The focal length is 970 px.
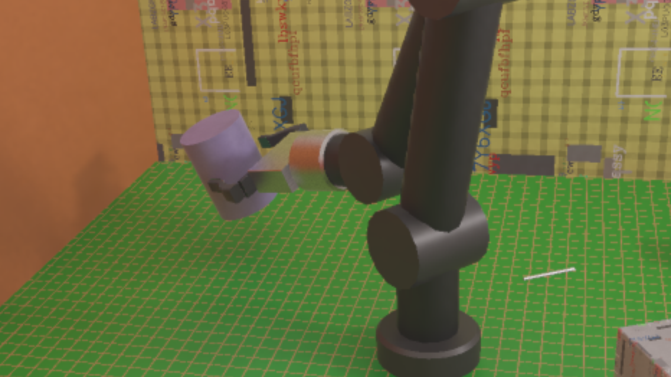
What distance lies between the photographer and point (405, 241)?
0.88 m

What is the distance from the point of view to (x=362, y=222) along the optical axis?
1.27m

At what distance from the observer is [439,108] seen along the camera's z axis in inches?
32.14

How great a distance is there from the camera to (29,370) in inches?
38.32

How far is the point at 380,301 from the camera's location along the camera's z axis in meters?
1.08

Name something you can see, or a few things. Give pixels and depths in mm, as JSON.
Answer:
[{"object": "mug", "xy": [225, 160], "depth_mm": 1160}]

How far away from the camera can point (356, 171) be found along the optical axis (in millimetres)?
1013

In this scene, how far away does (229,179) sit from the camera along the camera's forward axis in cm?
117.0
